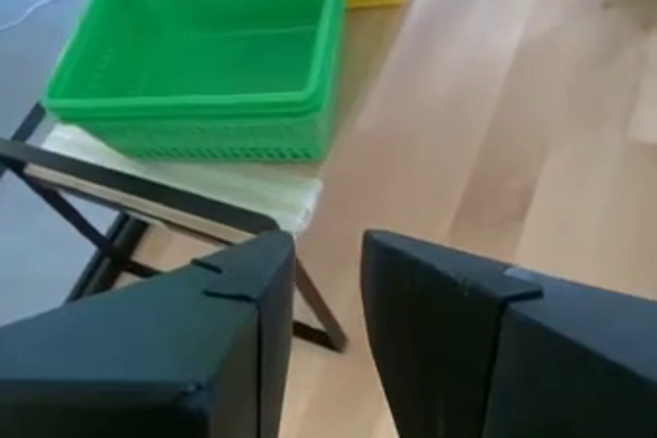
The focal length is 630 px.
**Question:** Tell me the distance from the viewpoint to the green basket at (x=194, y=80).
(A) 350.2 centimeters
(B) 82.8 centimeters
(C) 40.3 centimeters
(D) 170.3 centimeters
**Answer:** C

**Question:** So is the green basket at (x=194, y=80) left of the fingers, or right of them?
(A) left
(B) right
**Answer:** A

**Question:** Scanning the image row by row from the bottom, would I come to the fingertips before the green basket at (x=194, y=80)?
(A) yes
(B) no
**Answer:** A

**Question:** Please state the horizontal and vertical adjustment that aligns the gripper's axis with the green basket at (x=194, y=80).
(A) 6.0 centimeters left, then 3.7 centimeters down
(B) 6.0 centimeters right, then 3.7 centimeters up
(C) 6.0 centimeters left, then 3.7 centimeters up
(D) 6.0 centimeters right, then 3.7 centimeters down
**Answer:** A

